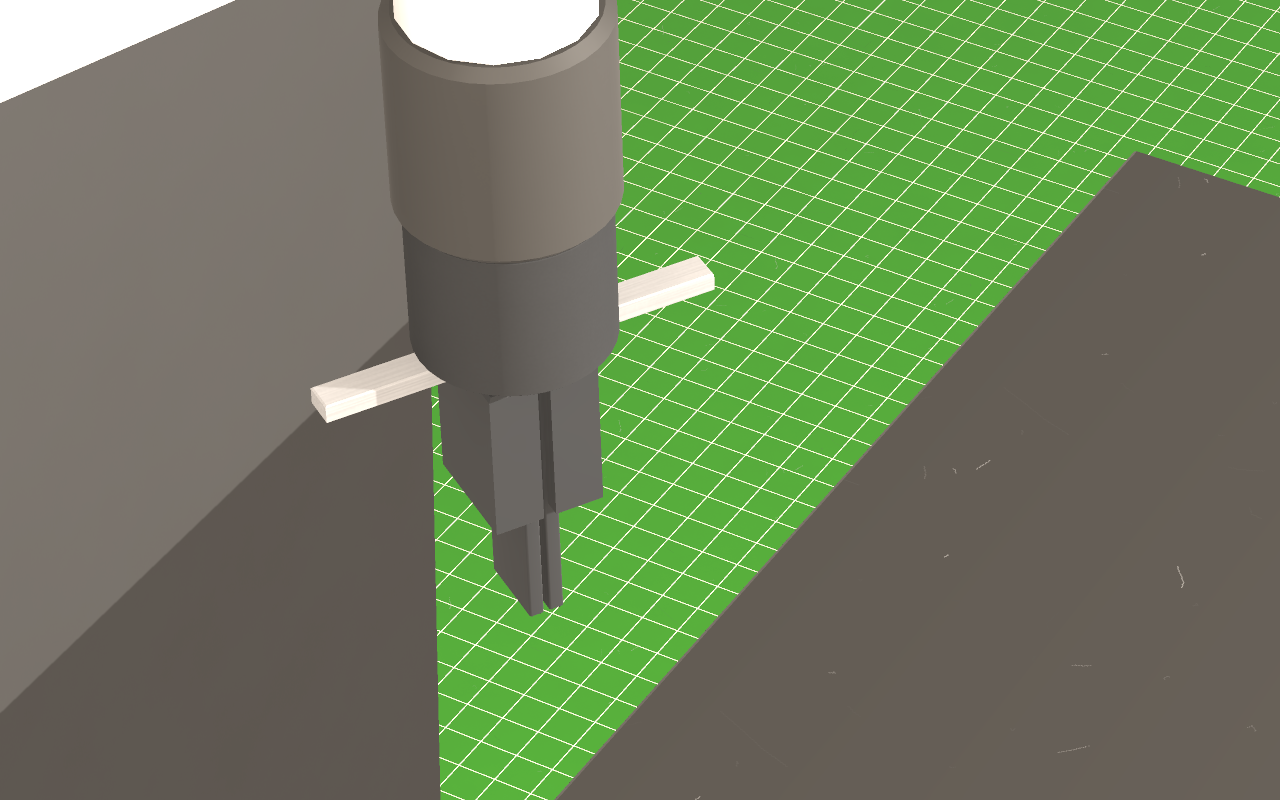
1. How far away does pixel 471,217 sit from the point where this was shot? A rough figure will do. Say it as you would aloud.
One hundred thirty-five centimetres
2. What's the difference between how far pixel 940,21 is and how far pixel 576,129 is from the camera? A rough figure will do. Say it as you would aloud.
Two hundred twenty-four centimetres
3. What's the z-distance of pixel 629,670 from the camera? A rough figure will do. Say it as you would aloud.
Three hundred four centimetres
